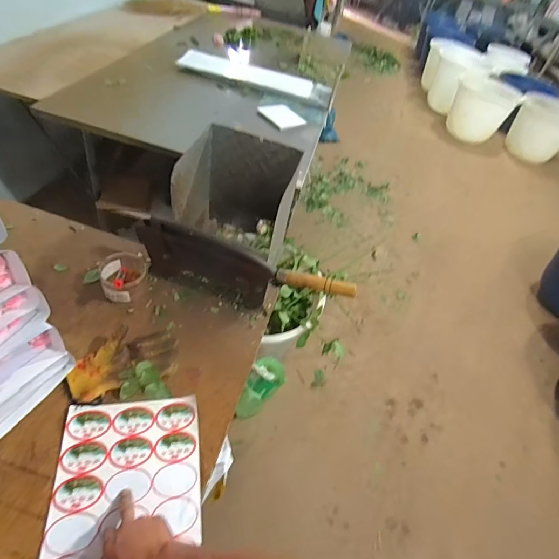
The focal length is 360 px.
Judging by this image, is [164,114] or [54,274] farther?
[164,114]

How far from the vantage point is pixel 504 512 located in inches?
53.27

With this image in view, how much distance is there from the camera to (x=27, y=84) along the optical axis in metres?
1.304

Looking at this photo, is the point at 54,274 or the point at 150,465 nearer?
the point at 150,465

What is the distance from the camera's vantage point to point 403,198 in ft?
8.169

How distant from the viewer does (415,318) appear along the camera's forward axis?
1843 mm

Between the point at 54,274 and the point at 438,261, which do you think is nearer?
the point at 54,274

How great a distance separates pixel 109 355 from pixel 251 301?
0.323 metres

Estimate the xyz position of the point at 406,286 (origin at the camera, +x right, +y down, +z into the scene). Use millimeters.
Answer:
(684, 39, 1969)

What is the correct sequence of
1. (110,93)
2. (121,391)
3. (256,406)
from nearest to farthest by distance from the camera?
(121,391) < (256,406) < (110,93)

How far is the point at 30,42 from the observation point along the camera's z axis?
1.434 meters

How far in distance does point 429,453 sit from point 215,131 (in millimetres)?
1408

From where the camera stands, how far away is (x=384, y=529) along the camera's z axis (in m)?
1.273

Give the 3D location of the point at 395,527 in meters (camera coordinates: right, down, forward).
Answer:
(0.406, 0.871, 1.277)

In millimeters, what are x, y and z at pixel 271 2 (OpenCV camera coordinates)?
(-50, -1759, 2316)

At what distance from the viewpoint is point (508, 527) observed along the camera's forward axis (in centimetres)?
132.4

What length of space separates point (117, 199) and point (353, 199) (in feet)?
4.924

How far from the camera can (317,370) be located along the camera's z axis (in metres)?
1.579

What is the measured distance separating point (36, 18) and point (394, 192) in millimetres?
2171

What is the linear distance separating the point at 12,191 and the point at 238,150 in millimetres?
1324

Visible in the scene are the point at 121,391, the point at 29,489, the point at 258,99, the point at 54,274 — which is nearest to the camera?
the point at 29,489

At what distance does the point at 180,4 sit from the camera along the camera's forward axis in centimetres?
200.4

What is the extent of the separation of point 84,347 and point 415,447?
128.9 centimetres
